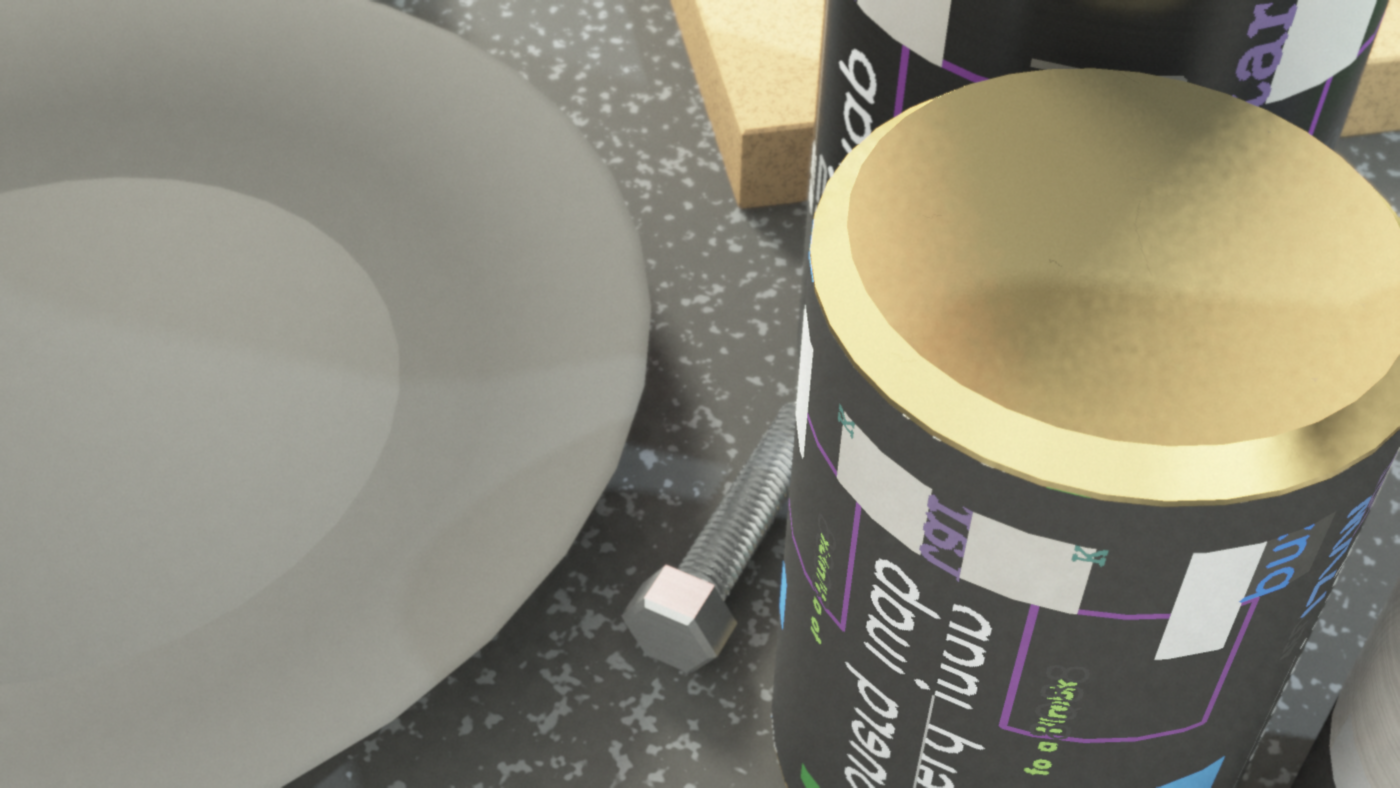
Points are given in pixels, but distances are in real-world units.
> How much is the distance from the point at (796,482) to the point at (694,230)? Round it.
approx. 15 centimeters
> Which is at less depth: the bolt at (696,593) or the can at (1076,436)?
the can
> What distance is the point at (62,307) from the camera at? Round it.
approx. 34 centimeters
